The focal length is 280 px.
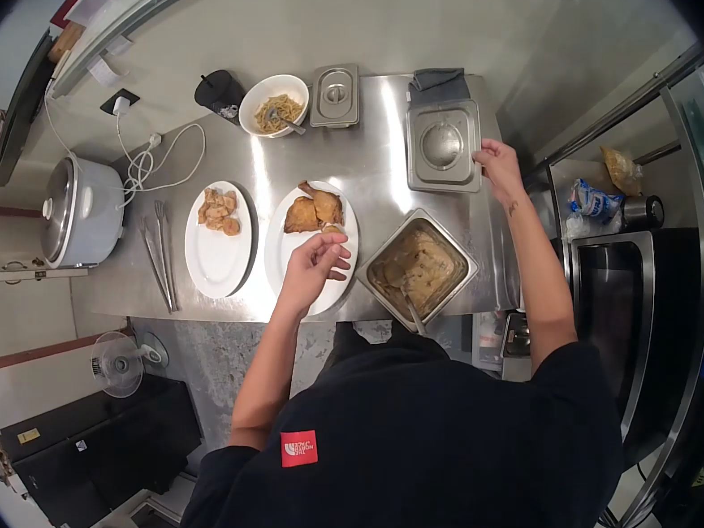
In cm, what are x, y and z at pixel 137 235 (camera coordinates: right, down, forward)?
(-67.3, -9.6, 67.0)

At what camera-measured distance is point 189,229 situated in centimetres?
63.5

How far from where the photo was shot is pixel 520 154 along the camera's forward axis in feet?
3.478

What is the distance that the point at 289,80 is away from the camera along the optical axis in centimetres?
54.1

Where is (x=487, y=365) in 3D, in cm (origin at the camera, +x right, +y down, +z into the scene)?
(58.7, 43.1, 102.3)

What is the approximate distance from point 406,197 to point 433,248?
2.585 m

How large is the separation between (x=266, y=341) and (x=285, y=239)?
1.010 ft

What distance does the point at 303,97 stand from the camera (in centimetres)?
56.3

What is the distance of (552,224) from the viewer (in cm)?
60.2

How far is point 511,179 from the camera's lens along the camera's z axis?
1.188 feet

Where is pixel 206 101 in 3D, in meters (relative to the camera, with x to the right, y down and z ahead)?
(-0.327, -0.372, 0.482)

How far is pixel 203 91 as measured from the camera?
474mm

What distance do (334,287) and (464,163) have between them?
0.355m

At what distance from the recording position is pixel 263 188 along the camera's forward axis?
4.001 meters

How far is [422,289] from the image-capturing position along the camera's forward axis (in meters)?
0.553
